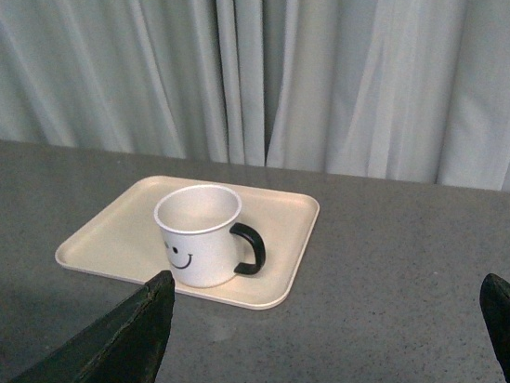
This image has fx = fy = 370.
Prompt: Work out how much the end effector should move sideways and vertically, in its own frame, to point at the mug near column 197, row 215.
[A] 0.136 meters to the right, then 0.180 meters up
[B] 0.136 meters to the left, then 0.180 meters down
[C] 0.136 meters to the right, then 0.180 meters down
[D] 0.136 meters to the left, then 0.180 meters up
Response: B

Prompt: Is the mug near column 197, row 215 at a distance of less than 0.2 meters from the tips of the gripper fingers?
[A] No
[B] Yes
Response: A

